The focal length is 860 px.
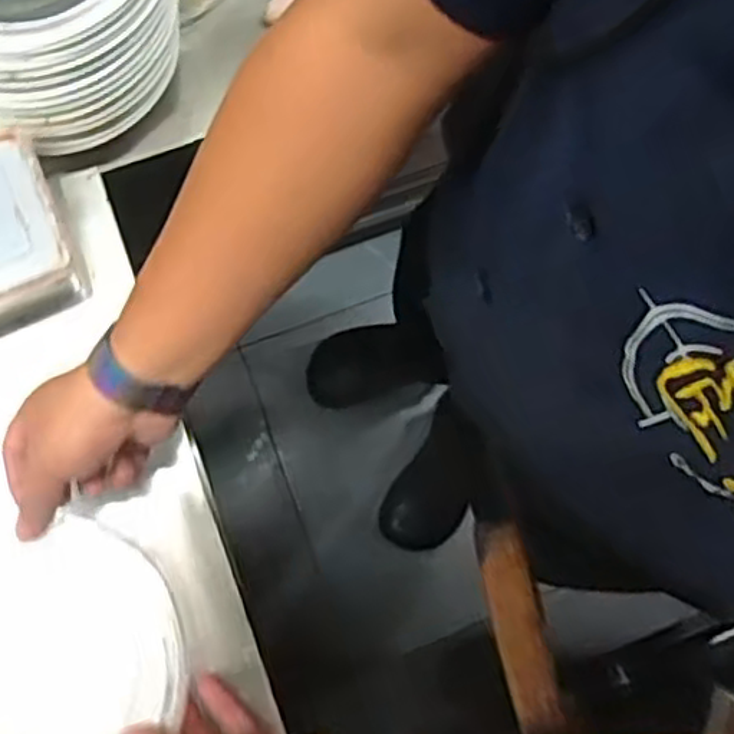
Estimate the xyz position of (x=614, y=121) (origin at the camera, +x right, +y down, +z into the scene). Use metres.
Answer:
(0.084, -0.086, 0.299)

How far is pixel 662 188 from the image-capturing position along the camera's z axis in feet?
0.939

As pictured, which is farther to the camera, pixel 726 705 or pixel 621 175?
pixel 726 705

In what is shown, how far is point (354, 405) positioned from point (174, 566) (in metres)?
0.846

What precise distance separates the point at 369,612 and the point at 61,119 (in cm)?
99.8

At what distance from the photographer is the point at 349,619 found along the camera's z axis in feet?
4.583

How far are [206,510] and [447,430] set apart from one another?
844 millimetres

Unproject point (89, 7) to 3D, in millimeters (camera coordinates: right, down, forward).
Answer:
(-185, -238, 521)

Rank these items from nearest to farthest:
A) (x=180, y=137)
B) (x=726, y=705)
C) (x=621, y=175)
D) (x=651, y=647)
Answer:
(x=621, y=175) → (x=726, y=705) → (x=180, y=137) → (x=651, y=647)

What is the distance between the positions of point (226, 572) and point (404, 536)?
81.1cm

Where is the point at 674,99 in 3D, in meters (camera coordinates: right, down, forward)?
(0.092, -0.082, 0.264)

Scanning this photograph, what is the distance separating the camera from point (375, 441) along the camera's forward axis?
1460mm

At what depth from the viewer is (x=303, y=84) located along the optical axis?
381 millimetres

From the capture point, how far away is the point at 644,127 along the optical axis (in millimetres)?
282

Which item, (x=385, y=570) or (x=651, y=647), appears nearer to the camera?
(x=651, y=647)

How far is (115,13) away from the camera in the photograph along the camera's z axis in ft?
1.750

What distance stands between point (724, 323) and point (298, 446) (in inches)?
47.11

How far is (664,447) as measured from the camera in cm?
34.4

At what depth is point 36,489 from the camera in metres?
0.514

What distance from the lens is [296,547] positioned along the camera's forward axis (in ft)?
4.681

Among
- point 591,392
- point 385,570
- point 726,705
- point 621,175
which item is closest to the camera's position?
point 621,175

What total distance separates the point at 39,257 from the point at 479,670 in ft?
2.853
